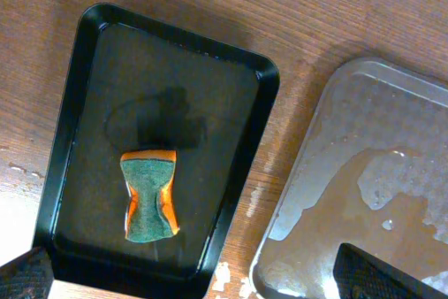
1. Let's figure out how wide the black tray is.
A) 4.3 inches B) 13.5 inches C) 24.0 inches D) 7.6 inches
D)
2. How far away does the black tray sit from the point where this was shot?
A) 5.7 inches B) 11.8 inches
B)
